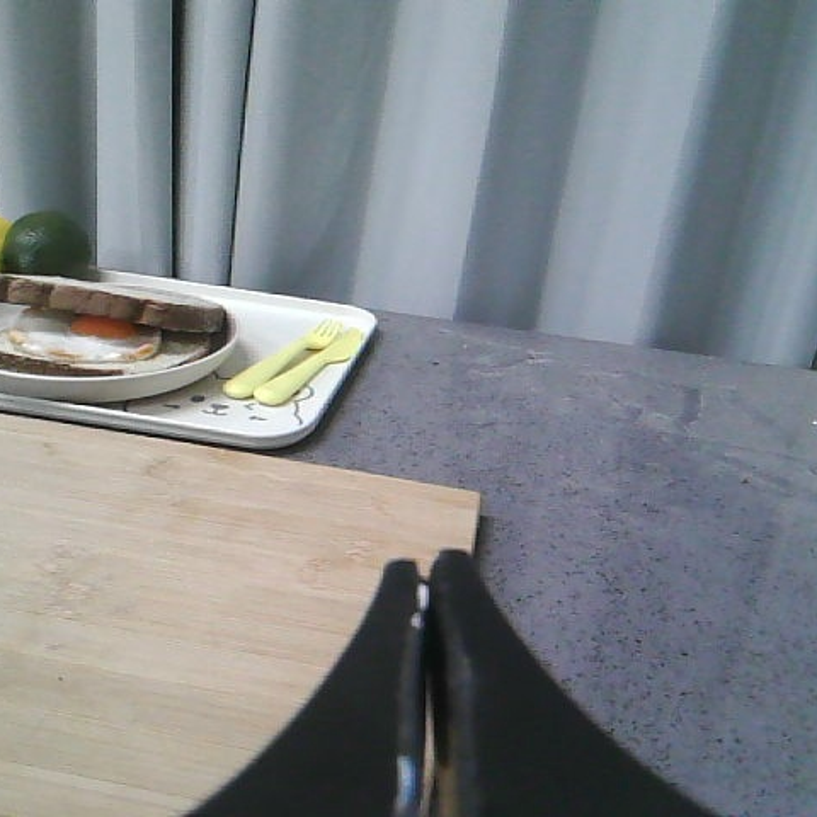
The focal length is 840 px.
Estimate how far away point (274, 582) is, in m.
0.365
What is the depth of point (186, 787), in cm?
26.8
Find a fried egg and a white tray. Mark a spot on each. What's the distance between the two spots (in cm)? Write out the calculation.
Fried egg: pixel (57, 336), depth ≈ 56.2 cm
White tray: pixel (196, 412), depth ≈ 54.0 cm
Difference in the image plane ≈ 11.0 cm
Depth difference = 56.2 - 54.0 = 2.2 cm
Straight-line distance = √(difference in the image plane² + depth difference²) = √(11.0² + 2.2²) = 11.2 cm
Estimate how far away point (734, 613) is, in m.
0.407
